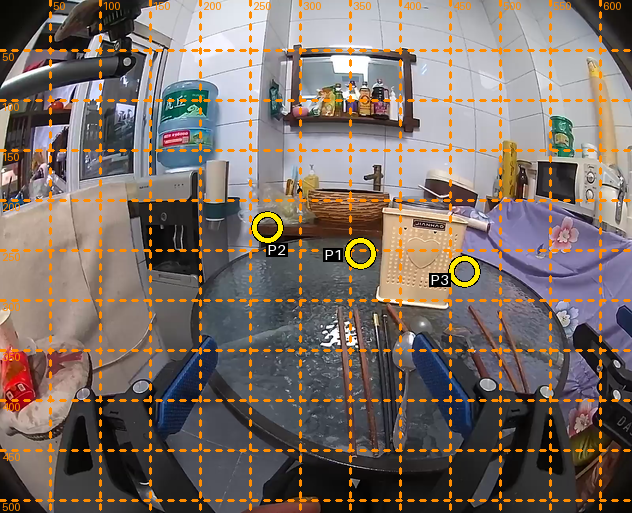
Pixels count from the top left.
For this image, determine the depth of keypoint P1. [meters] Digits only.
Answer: 0.678
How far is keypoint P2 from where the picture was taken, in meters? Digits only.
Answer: 1.027
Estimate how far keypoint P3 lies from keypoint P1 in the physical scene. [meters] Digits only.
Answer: 0.298
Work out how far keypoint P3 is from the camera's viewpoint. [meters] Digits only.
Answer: 0.559
